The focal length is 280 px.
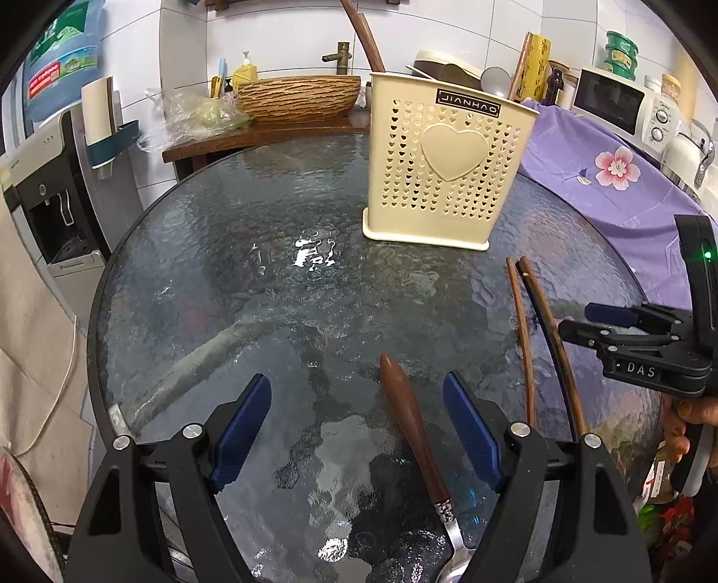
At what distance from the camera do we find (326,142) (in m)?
0.507

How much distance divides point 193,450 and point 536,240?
389mm

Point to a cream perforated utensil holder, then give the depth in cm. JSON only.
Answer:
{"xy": [444, 165], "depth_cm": 19.9}

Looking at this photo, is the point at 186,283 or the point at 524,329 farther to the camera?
the point at 186,283

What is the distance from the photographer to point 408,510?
11.2 centimetres

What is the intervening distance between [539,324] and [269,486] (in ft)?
0.780

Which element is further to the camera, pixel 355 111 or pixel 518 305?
pixel 355 111

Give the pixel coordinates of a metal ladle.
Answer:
(496, 81)

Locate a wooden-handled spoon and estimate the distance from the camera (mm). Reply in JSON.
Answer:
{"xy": [411, 422], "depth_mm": 140}

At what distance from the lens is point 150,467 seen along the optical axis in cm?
5.4

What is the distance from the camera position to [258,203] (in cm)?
31.0

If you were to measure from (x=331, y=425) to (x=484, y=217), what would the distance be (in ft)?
0.734

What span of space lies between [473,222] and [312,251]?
0.156m

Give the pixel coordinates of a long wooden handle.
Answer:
[366, 35]

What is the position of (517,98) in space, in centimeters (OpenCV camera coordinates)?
(69.5, -89.0, 80.6)

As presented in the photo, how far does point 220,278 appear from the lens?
0.219m

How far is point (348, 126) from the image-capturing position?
2.054 feet

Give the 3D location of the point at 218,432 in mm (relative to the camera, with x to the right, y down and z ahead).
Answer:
(-44, 41, 72)

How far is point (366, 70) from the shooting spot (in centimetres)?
81.9

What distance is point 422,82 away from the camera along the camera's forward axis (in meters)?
0.148

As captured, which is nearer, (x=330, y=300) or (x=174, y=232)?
(x=330, y=300)
